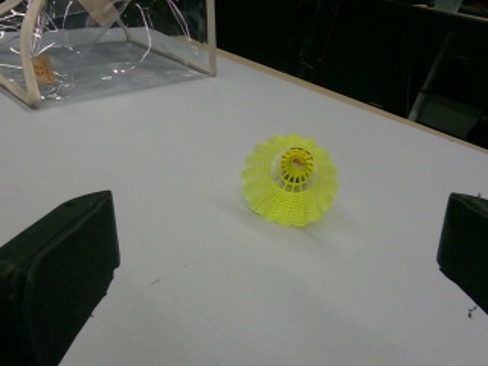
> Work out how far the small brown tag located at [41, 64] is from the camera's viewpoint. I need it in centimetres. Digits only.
33.8
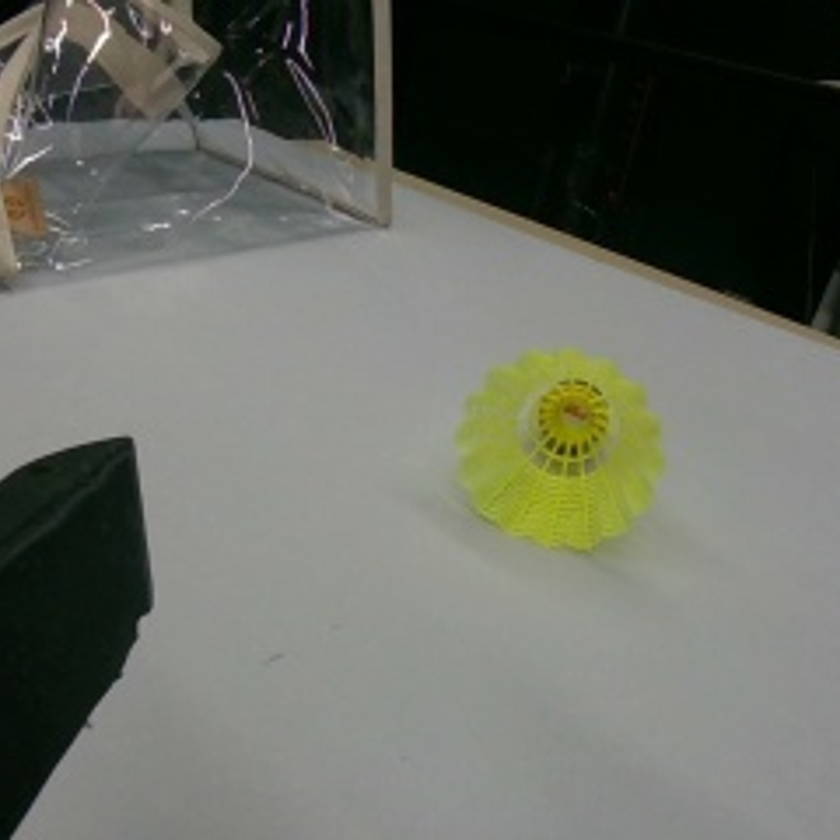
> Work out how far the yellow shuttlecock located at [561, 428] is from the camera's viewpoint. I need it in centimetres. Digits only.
26.1
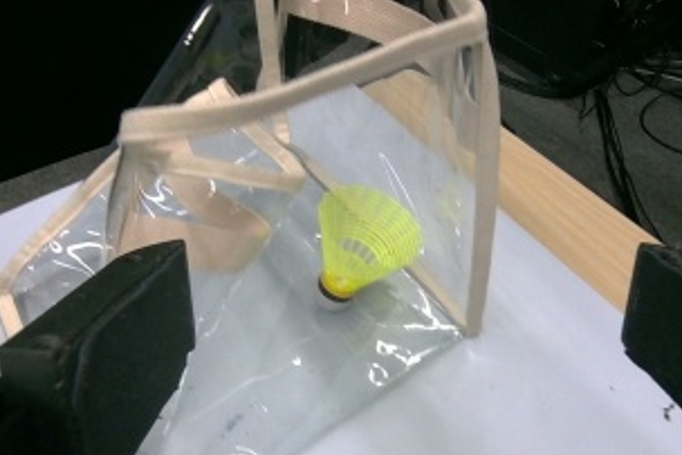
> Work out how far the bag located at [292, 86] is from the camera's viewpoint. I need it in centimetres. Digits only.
15.9
